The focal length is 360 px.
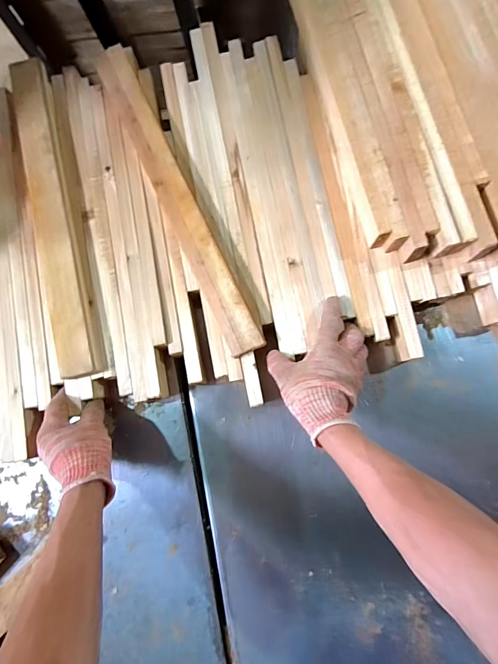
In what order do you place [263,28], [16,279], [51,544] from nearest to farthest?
[51,544] < [16,279] < [263,28]

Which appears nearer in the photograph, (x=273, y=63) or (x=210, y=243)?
(x=210, y=243)

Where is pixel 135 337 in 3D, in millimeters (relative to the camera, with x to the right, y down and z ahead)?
(-158, 7, 502)

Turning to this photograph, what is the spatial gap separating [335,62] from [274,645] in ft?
2.615

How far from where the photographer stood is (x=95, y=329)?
503 mm

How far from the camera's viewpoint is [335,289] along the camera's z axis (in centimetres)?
50.3

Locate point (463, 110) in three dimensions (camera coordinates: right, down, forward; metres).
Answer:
(0.284, -0.293, 0.481)

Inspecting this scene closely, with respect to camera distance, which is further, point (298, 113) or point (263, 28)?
point (263, 28)

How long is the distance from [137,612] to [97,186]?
616 mm

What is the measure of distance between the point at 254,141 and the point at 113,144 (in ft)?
0.710

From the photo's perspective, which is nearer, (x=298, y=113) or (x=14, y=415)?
(x=14, y=415)

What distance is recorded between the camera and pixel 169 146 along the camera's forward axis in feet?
1.802

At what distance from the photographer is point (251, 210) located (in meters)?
0.530

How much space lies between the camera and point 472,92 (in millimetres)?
481

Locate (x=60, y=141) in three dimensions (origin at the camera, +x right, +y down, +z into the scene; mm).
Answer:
(-290, -292, 562)

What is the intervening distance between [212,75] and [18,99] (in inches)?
11.84

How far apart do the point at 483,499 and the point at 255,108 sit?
653mm

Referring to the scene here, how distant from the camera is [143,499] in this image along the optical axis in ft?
1.675

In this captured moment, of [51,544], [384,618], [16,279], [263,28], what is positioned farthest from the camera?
[263,28]

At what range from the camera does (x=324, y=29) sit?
513mm

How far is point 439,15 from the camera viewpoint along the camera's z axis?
0.505 metres

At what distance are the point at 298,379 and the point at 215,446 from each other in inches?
6.87

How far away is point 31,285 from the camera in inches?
20.79
